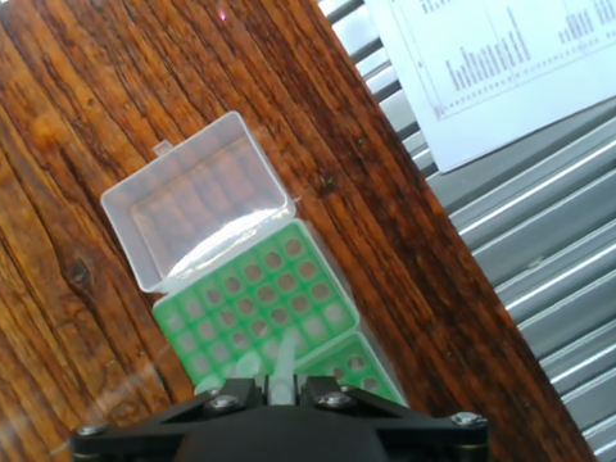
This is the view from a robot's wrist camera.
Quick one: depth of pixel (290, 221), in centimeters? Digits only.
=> 40.4
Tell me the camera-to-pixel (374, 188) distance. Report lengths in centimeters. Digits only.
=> 52.6
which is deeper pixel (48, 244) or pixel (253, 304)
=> pixel (48, 244)
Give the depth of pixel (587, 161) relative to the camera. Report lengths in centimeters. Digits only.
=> 51.8
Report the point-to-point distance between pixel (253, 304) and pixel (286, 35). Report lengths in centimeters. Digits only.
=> 25.2
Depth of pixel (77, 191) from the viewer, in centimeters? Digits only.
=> 53.7
